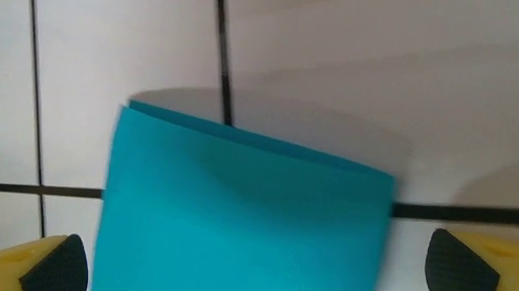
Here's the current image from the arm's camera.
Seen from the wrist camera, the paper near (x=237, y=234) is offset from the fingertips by 5 mm to the left.
